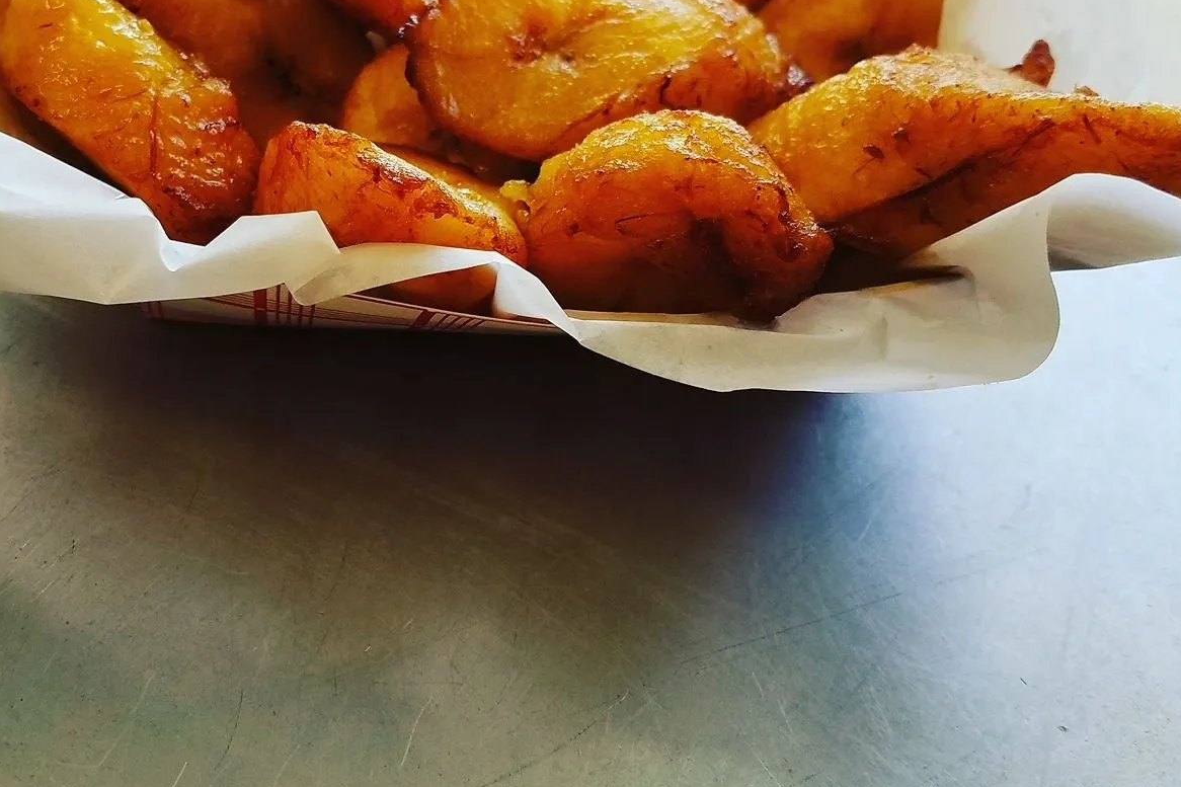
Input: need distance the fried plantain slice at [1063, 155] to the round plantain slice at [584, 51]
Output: Roughly 2.6 inches.
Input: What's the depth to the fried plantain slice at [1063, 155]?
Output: I'd say 11.1 inches.
